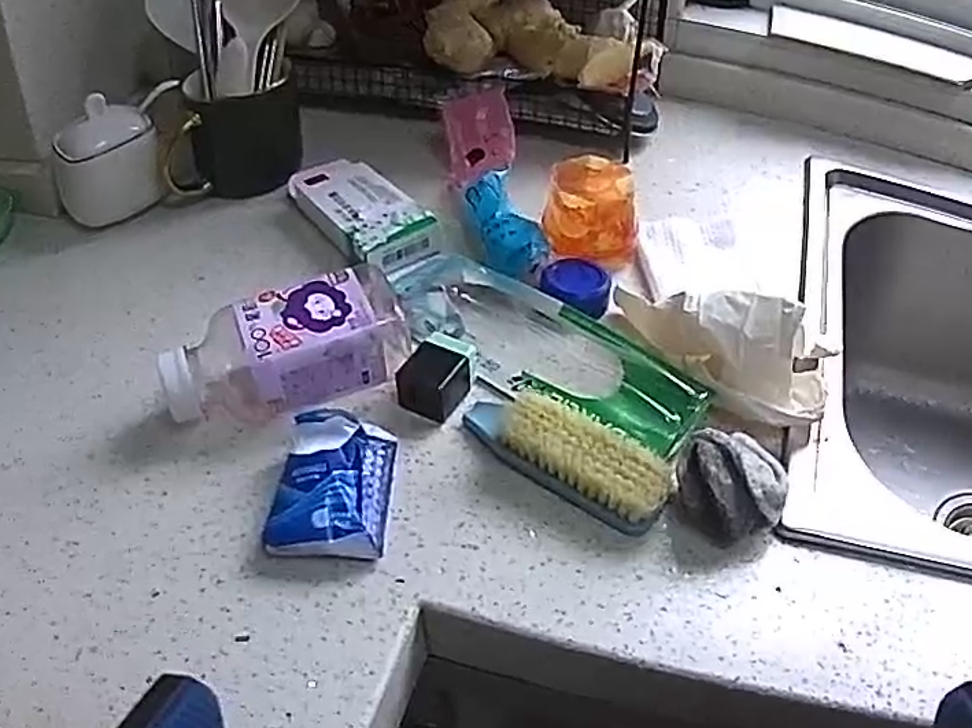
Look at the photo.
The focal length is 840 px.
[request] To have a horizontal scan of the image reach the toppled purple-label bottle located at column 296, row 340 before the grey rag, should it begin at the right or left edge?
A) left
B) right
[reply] A
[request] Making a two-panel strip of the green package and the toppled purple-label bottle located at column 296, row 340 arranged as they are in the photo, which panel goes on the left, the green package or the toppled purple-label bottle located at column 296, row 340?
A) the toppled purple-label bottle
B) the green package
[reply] A
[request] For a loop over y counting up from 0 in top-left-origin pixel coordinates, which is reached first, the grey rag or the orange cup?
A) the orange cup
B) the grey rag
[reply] A
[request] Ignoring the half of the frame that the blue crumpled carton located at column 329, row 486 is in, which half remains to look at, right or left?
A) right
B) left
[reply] A
